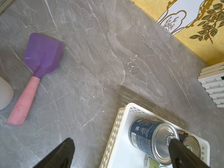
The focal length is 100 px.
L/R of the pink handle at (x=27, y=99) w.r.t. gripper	left
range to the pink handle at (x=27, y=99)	8.5 inches
